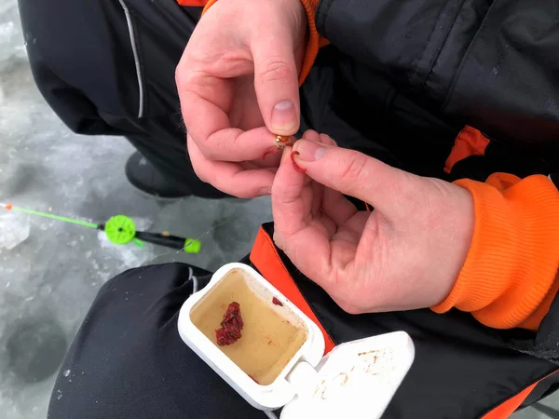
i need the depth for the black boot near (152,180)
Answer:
56.3 centimeters
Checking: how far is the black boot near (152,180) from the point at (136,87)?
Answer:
15.1 centimeters
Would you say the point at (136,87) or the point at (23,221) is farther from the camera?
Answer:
The point at (23,221)
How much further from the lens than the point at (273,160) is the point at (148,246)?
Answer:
17.7 centimeters
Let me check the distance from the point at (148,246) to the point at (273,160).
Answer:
21.7 centimeters
